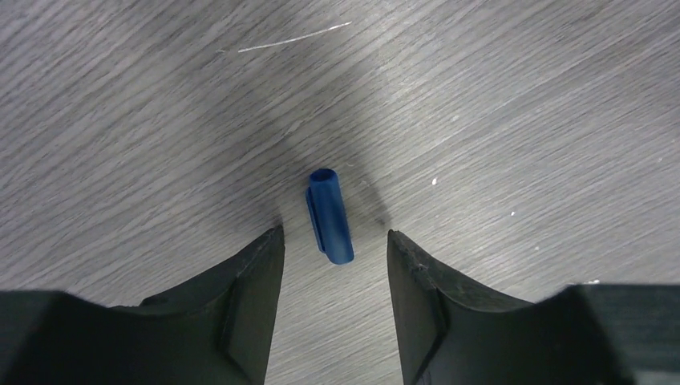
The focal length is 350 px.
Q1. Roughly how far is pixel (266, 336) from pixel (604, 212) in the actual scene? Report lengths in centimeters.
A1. 16.6 centimeters.

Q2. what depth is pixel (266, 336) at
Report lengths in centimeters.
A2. 11.2 centimeters.

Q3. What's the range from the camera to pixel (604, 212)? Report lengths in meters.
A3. 0.167 meters.

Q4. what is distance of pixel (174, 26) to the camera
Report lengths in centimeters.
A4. 10.4 centimeters.

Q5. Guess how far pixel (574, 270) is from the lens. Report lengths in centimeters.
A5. 18.7 centimeters.

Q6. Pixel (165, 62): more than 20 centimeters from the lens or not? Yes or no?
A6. No.

